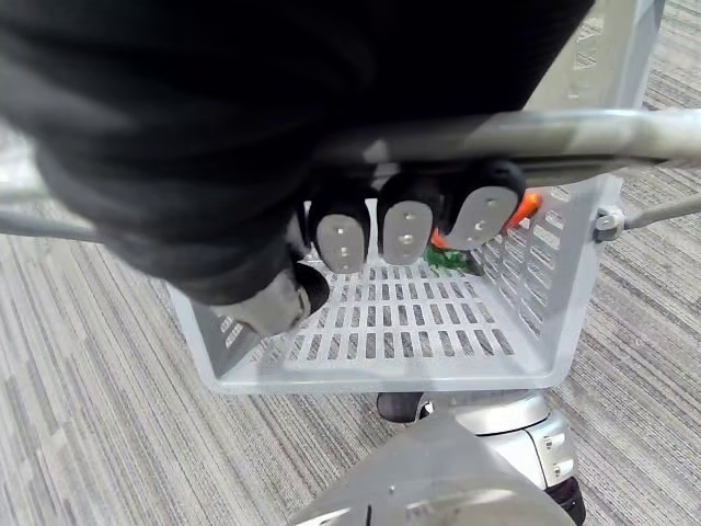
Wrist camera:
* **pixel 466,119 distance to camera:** 0.067 m
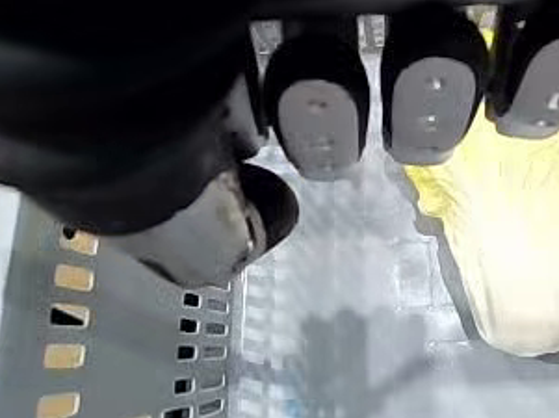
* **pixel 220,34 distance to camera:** 0.060 m
